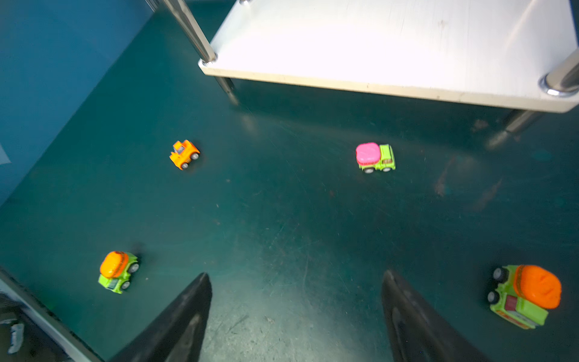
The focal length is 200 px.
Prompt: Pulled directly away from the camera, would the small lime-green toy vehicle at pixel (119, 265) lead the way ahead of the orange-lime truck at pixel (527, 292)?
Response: yes

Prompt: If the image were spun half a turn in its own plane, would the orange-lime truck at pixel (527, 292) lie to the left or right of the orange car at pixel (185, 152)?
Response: left

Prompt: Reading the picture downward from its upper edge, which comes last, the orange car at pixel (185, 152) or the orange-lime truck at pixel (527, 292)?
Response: the orange-lime truck

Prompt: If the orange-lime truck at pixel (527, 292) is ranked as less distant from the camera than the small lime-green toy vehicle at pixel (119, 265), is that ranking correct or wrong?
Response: correct

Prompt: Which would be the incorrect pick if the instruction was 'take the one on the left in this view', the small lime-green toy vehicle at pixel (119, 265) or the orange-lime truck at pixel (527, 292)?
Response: the orange-lime truck

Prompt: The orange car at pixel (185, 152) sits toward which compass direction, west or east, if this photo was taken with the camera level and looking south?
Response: east

